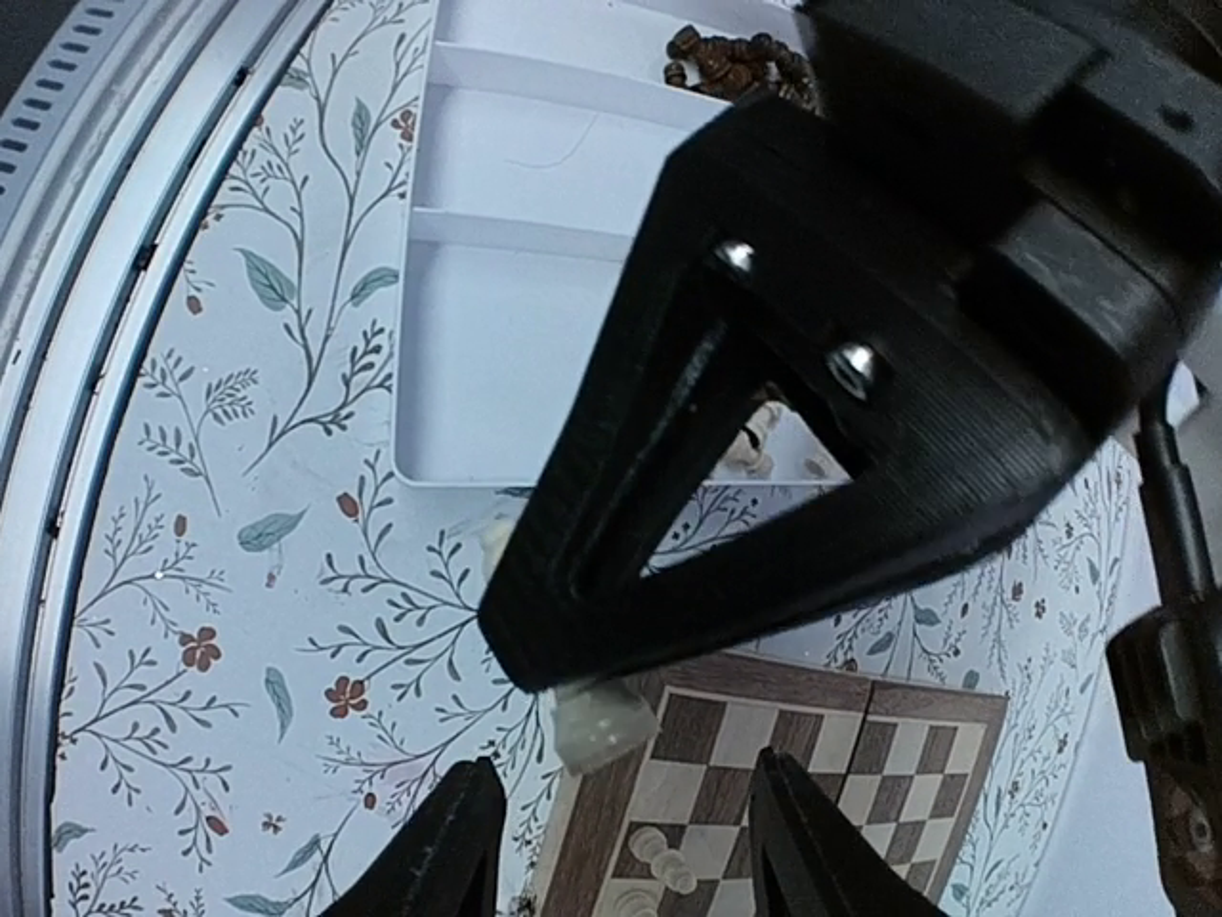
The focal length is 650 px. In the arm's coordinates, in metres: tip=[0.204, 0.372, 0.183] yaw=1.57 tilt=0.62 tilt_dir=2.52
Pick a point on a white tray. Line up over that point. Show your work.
White tray: pixel (554, 123)
Spot straight below the gripper: (454, 608)
Offset right in the image ≈ 0.044 m
Offset up in the image ≈ 0.217 m
Image right, in the arm's axes = (cos(yaw), sin(yaw)) = (cos(1.57), sin(1.57)) = (0.001, 1.000)
Image up, in the arm's axes = (-sin(yaw), cos(yaw)) = (-1.000, 0.001)
Move = offset right × image right + offset up × image up = 0.044 × (0.001, 1.000) + 0.217 × (-1.000, 0.001) = (-0.217, 0.044) m
Target = tip + move = (0.204, 0.372) + (-0.217, 0.044) = (-0.013, 0.416) m
Distance to move = √((-0.217)² + 0.044²) = 0.221 m
Lined up already (within 0.02 m)? 0.221 ≥ 0.02, so no
